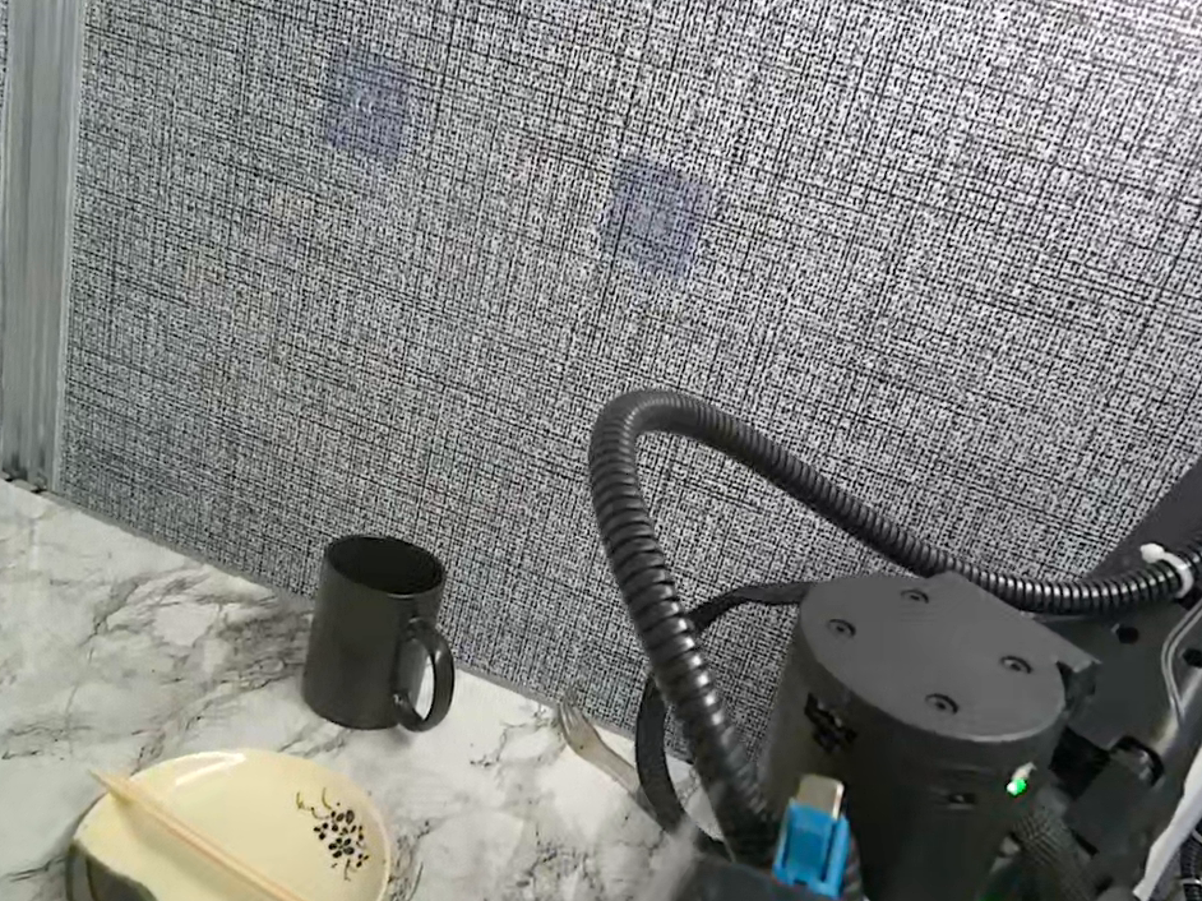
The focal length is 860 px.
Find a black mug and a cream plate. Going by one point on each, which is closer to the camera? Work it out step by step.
Black mug: at (374, 637), depth ≈ 52.9 cm
Cream plate: at (272, 808), depth ≈ 45.9 cm
Comparison: 45.9 < 52.9
Closer: cream plate
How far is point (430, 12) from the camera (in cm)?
60.7
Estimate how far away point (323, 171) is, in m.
0.654
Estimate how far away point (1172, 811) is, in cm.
26.3
